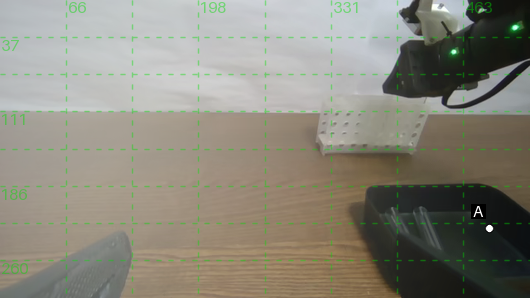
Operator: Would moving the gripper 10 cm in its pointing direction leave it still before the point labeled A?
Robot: yes
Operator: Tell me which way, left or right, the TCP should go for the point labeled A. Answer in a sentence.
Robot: I'd say right.
